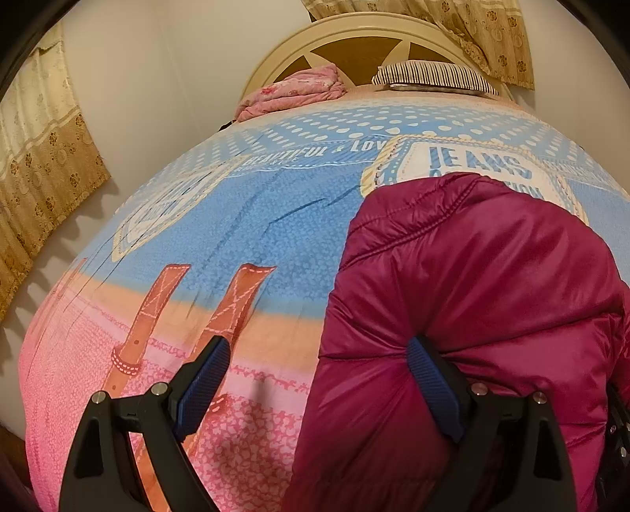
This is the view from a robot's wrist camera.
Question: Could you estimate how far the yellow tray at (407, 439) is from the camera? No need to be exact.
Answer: I can't find the yellow tray in this picture.

Question: Locate the magenta quilted puffer jacket and estimate the distance from the camera (mm).
Answer: (472, 275), 88mm

